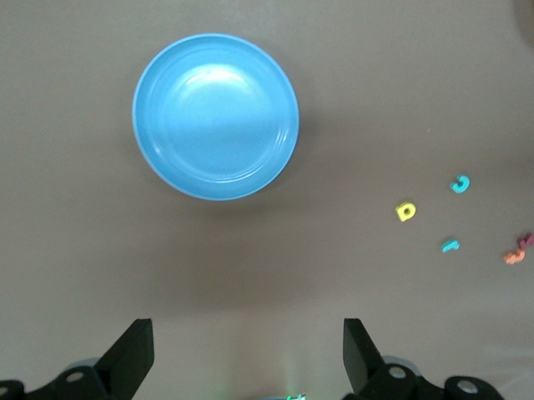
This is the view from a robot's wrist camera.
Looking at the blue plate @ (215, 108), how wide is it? 7.8 inches
